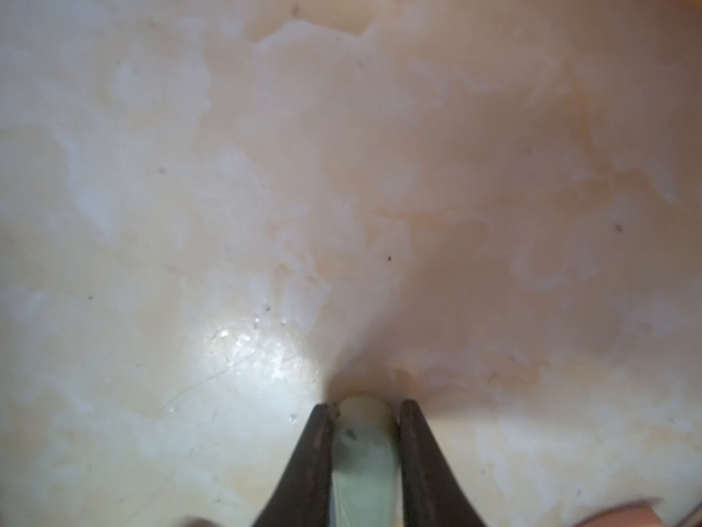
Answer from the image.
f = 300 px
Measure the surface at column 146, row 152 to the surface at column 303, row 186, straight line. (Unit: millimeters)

That's roughly 44 millimeters.

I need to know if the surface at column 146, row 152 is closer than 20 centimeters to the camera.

Yes.

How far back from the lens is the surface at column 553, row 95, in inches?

It's roughly 3 inches from the lens.

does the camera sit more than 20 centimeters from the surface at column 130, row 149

No.

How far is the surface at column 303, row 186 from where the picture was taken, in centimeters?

Roughly 8 centimeters from the viewpoint.

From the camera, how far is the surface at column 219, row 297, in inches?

Around 4 inches.

